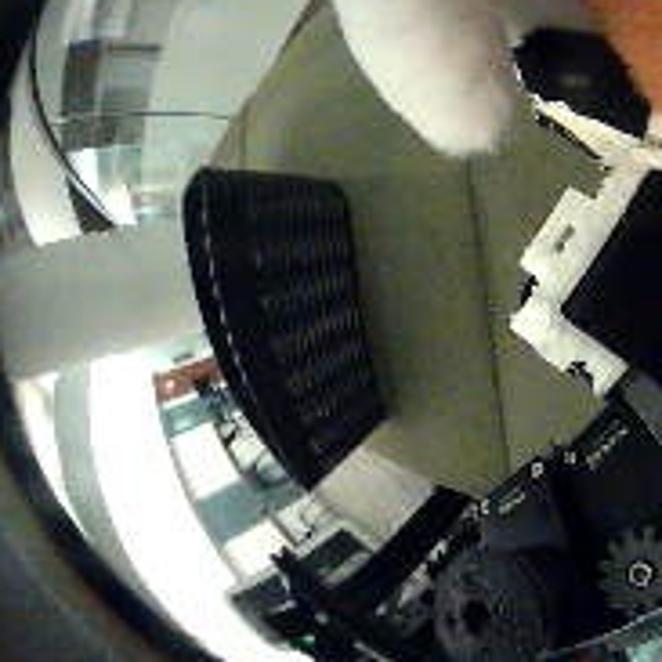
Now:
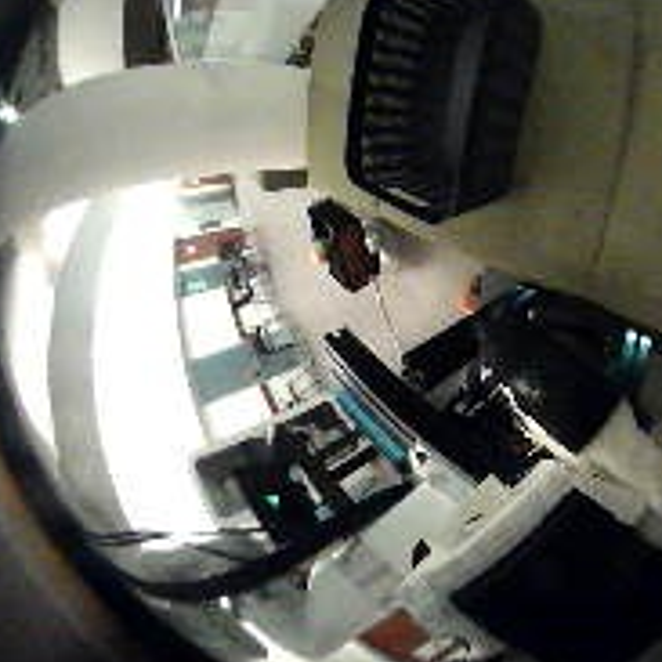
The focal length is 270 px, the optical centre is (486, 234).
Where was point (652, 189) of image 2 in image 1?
[550, 423]
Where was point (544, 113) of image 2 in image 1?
[388, 328]
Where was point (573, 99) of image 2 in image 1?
[412, 310]
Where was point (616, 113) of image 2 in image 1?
[470, 329]
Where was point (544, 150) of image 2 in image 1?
[404, 372]
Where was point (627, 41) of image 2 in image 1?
[456, 209]
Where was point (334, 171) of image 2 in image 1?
hidden
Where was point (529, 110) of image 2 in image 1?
[372, 322]
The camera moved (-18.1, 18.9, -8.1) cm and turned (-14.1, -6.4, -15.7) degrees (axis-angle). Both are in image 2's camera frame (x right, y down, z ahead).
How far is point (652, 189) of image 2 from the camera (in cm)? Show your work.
Match in image 1: (550, 423)
Lens distortion: too large to triangulate
Estimated depth ≈ 32.4 cm
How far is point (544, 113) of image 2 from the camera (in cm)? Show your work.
Match in image 1: (388, 328)
Lens distortion: too large to triangulate
Estimated depth ≈ 39.0 cm
